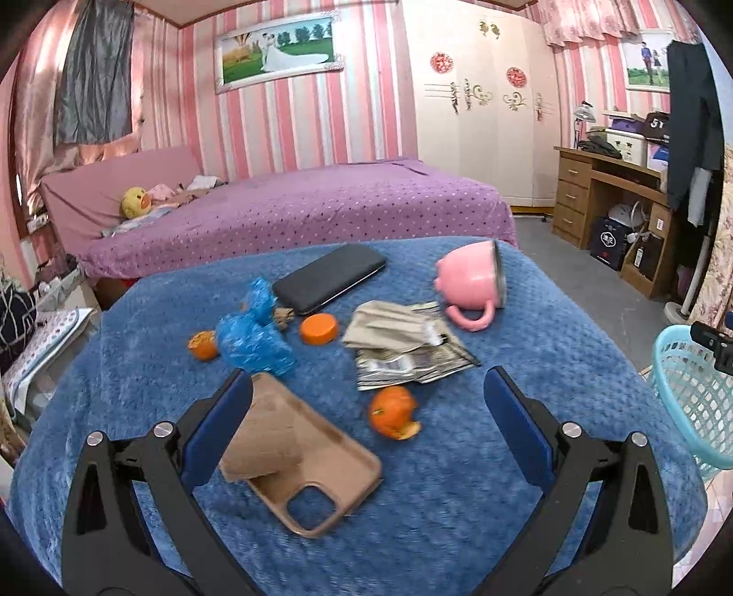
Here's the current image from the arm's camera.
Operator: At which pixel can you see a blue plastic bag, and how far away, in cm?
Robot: (254, 335), 22cm
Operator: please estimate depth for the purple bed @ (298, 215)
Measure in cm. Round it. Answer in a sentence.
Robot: The camera is 95cm from the purple bed @ (298, 215).
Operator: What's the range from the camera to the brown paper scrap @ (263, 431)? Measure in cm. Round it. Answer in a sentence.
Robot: Its depth is about 15cm.
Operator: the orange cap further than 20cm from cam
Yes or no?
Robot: Yes
